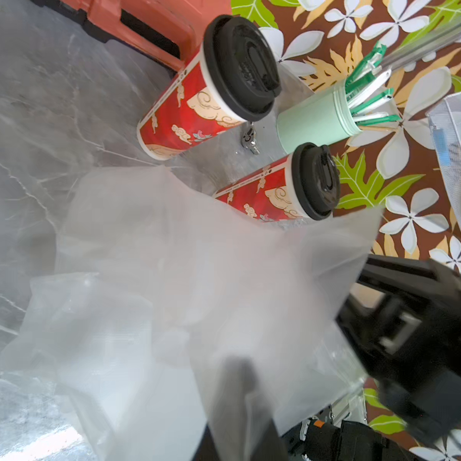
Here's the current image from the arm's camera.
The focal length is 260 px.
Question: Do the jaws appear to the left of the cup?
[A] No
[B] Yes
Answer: A

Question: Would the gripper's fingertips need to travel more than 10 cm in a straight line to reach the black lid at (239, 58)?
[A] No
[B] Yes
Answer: B

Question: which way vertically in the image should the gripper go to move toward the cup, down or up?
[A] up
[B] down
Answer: A

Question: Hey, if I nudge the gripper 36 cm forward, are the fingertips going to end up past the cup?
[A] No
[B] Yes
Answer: B

